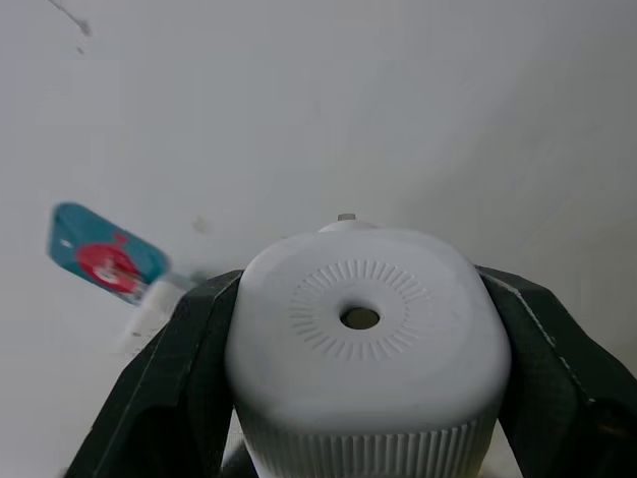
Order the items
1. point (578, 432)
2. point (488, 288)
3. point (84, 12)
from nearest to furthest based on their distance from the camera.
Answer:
point (578, 432) < point (488, 288) < point (84, 12)

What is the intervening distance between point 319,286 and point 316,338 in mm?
14

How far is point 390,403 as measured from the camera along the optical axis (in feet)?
0.216

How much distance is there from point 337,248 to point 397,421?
0.142 ft

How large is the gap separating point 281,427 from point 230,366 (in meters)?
0.015

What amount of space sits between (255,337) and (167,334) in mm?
17

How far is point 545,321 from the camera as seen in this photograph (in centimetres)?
6.8

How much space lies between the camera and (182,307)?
0.075 metres

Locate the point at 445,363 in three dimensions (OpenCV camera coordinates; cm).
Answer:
(2.2, 2.2, 7.0)

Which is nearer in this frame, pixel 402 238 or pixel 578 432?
pixel 578 432

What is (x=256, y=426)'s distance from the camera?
0.229 ft

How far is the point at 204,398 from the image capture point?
2.59 inches

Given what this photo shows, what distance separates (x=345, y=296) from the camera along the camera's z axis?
87 millimetres

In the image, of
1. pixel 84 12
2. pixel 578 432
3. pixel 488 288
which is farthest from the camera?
pixel 84 12

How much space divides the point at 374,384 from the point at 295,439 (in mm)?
16

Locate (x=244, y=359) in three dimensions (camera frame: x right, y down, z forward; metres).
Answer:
(-0.014, 0.022, 0.074)

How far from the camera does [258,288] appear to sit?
0.087m

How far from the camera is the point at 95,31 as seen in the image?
0.219m

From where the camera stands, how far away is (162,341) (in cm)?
6.7

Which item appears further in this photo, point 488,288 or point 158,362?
point 488,288

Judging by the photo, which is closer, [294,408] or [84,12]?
[294,408]

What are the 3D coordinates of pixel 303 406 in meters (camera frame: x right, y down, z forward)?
(-0.002, 0.028, 0.066)

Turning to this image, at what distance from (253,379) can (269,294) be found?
20 millimetres
